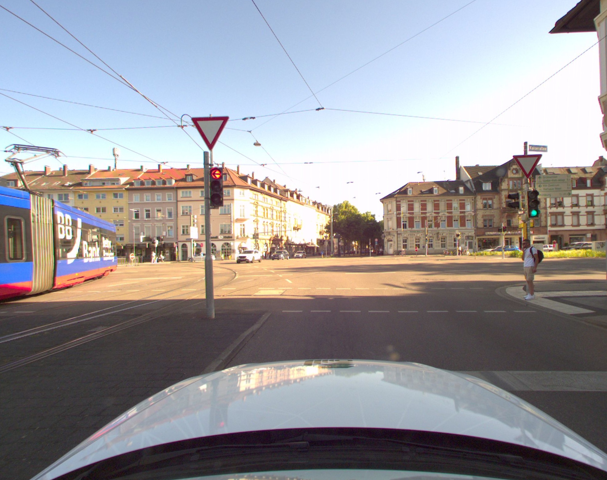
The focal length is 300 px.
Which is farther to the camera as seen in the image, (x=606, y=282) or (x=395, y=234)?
(x=395, y=234)

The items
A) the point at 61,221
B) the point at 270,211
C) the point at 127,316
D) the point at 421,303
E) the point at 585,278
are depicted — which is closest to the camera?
the point at 127,316

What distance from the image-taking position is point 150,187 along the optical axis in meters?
60.3

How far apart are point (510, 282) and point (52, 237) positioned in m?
16.9

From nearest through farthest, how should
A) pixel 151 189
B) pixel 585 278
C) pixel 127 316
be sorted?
1. pixel 127 316
2. pixel 585 278
3. pixel 151 189

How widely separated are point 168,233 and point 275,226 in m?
22.7

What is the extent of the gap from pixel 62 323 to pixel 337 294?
659cm

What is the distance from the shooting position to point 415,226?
56017mm

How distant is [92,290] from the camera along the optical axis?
11.7 metres

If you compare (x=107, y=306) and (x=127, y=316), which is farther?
(x=107, y=306)

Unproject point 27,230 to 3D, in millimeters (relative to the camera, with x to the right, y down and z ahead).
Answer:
(-8178, -265, 9490)

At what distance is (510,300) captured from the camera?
310 inches

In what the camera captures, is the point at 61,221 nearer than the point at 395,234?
Yes

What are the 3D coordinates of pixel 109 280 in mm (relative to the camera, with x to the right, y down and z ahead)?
(-10035, 2092, 16189)

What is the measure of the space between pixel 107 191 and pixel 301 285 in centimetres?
6415

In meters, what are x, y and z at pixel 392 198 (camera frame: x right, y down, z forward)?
(17.58, -7.88, 57.02)

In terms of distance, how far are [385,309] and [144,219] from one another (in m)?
63.6

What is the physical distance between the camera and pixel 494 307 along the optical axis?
6.95 m

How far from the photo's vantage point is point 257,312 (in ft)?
23.0

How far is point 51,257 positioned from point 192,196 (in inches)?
2052

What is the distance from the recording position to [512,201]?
870cm

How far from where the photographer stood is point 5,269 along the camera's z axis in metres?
8.60

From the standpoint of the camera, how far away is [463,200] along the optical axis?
2183 inches
